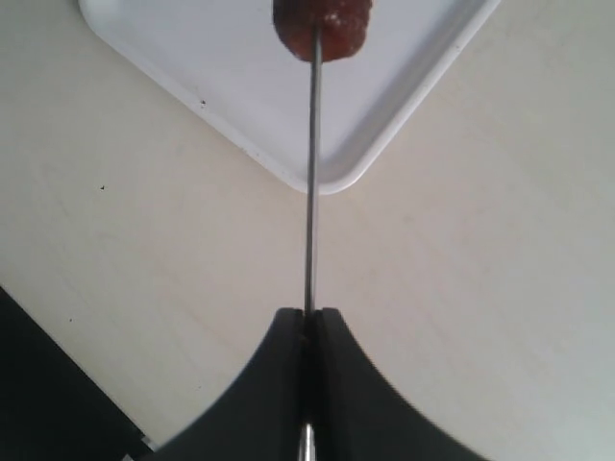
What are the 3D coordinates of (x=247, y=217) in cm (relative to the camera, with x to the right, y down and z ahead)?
(-3.4, 0.3, 27.8)

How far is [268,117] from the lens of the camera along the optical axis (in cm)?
27.3

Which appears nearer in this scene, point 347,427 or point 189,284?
point 347,427

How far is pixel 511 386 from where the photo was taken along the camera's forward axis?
10.85 inches

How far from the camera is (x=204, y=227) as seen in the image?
280mm

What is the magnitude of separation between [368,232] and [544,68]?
13.3 cm

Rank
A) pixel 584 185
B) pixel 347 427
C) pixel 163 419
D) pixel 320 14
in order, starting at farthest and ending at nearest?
pixel 163 419
pixel 584 185
pixel 320 14
pixel 347 427

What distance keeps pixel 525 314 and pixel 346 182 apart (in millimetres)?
127

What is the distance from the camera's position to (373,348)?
279 millimetres

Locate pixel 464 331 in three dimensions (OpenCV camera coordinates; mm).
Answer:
(92, 69, 275)

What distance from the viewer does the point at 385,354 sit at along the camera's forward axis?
279 millimetres

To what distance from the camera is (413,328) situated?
277mm

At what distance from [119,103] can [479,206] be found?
217mm

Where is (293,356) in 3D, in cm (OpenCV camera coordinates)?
(-0.2, 2.8, 9.1)

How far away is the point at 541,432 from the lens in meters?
0.276

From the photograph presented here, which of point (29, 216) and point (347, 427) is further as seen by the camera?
point (29, 216)

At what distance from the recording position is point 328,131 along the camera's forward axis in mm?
271

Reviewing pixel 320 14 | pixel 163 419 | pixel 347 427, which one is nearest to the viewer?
pixel 347 427

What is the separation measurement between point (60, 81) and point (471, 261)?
26.1 centimetres

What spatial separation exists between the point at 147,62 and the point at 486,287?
0.764ft

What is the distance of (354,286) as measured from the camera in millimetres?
277

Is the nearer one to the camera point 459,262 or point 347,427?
point 347,427

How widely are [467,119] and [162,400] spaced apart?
0.799 ft
